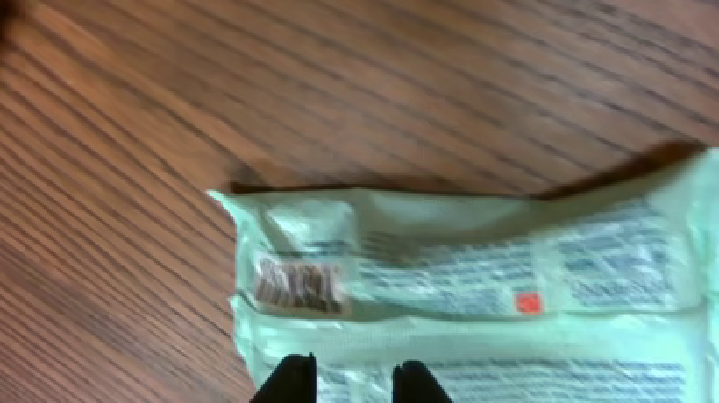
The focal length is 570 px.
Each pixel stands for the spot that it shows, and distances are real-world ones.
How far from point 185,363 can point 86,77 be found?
0.091 meters

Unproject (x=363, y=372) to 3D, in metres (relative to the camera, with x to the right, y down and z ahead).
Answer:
(0.001, 0.044, 0.147)

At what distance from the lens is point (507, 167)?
15.0 centimetres

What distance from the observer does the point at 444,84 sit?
0.486 feet

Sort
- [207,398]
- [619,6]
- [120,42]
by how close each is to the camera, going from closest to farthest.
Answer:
1. [619,6]
2. [120,42]
3. [207,398]

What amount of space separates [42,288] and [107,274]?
0.024m

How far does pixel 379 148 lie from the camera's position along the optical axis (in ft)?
0.506

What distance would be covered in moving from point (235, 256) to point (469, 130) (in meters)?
0.076

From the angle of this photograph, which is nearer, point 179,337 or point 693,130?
point 693,130

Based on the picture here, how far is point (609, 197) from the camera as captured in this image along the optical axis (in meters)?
0.142

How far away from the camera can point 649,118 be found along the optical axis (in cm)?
14.2

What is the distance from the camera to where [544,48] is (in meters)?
0.142

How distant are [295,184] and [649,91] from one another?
9.5 centimetres

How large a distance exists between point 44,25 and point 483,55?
0.409ft

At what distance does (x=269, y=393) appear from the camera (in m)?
0.078

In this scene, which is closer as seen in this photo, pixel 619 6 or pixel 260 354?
pixel 619 6

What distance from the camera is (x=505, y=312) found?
0.140 m

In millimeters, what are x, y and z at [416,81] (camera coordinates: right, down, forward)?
(15, -32, 149)

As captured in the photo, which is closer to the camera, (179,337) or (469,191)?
(469,191)

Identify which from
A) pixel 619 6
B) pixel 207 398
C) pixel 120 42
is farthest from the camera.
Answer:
pixel 207 398

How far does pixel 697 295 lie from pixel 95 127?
166 millimetres

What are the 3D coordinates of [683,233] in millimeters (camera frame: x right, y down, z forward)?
(76, 8, 134)

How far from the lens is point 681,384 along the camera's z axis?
13.6 cm
